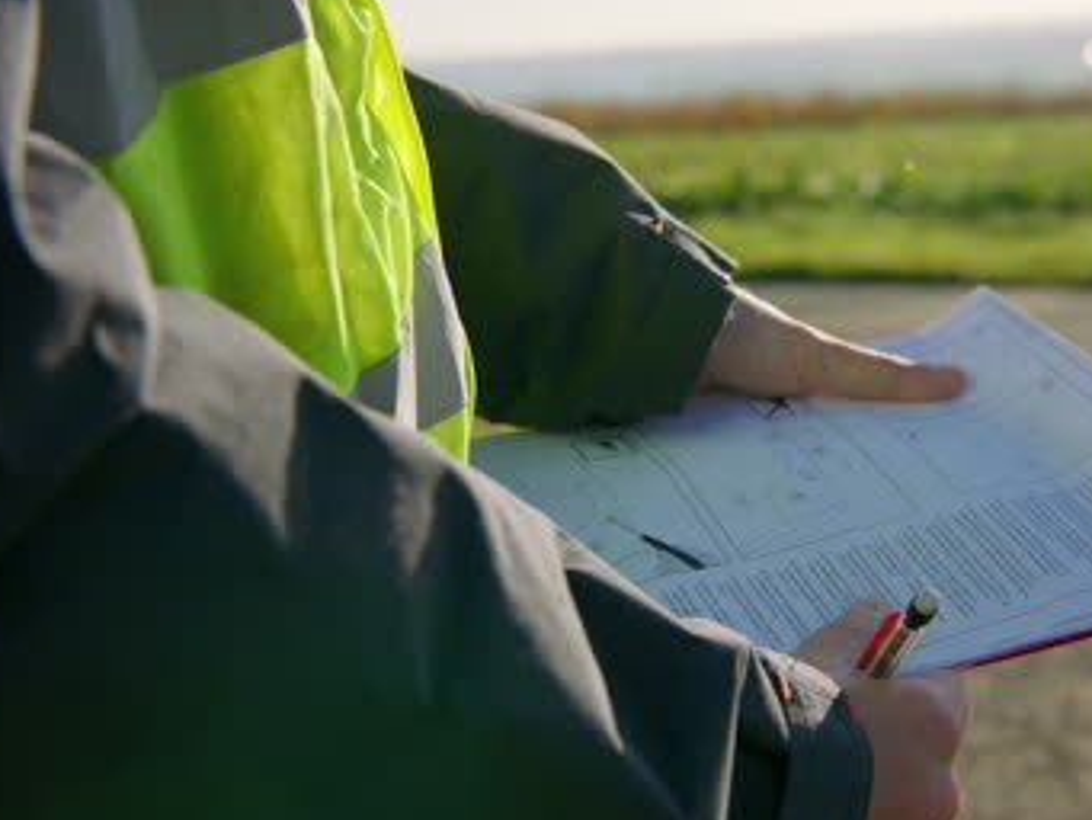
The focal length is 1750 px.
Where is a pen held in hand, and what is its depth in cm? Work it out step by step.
Pixel: (907, 635)
Endpoints: (875, 677), (936, 594)
Size in pixels = sqrt((936 - 875)^2 + (677 - 594)^2) = 103 px
Real size ≈ 4.0 cm
Depth = focal length * real size / size in pixels = 1750 * 4.0 / 103 = 68.0 cm
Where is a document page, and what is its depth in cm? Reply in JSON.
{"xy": [923, 501], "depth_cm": 81.1}
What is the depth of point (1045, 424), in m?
0.870
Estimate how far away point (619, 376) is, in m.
0.868
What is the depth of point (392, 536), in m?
0.530
